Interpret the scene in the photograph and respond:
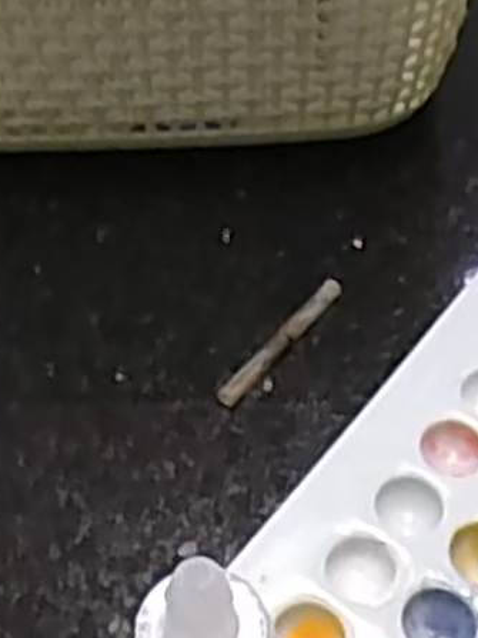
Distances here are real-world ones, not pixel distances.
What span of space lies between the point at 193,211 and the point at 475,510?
9.3 cm

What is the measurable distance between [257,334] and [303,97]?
0.055 m

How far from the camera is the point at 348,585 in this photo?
0.549 ft

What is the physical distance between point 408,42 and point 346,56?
0.045ft

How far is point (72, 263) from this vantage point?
0.225 metres

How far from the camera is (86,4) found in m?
0.209

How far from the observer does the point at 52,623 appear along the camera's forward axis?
0.572 feet

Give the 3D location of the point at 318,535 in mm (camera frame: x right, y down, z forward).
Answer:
(12, 34, 173)

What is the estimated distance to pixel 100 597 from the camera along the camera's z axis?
17.7cm

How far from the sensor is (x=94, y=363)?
20.8 cm

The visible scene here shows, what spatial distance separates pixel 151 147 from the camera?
0.240 metres

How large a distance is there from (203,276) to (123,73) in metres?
0.046

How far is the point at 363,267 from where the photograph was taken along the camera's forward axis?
0.224m

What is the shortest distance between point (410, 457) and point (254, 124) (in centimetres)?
8.8

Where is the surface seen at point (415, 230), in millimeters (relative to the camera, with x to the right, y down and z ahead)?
(38, -19, 230)

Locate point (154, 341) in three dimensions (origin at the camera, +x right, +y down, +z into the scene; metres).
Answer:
(-0.017, 0.004, 0.211)

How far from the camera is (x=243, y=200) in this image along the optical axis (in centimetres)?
23.7
